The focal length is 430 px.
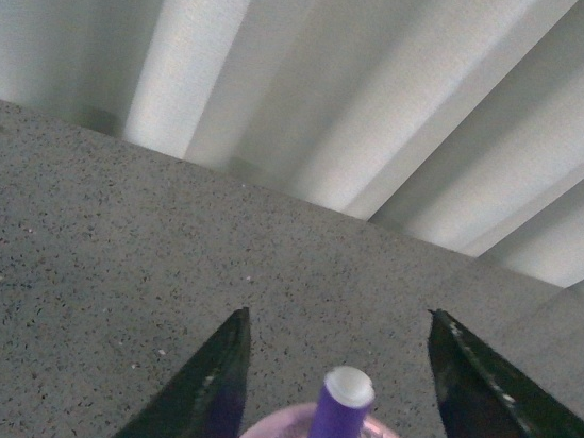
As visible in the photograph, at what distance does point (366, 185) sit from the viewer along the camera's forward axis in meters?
0.37

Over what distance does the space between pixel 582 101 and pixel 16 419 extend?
423 millimetres

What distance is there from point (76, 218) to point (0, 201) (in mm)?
39

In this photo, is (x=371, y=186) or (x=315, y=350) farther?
(x=371, y=186)

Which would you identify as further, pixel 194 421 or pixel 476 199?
pixel 476 199

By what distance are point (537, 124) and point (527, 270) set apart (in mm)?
244

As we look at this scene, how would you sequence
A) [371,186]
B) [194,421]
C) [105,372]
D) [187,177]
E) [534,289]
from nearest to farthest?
1. [194,421]
2. [105,372]
3. [187,177]
4. [371,186]
5. [534,289]

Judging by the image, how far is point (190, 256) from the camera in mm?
281

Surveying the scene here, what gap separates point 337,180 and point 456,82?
0.422 feet

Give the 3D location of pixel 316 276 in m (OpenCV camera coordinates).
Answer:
(0.019, 0.045, 0.327)

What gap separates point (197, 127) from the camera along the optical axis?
31.9 cm

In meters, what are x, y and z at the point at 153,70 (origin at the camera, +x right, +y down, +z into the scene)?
(-0.095, -0.102, 0.297)

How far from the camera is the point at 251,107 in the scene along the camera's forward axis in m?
0.33

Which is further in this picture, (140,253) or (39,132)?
(39,132)

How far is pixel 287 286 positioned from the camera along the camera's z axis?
30.6cm

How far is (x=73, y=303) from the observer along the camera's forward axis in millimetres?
222

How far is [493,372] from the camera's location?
0.245ft

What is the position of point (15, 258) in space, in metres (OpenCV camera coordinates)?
(-0.146, 0.021, 0.223)

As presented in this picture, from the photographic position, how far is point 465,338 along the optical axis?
0.09 m

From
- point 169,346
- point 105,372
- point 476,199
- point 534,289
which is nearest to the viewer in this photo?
point 105,372

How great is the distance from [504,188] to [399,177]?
10.6 cm

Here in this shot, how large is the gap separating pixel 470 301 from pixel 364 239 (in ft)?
0.42

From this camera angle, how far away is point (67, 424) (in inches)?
7.24
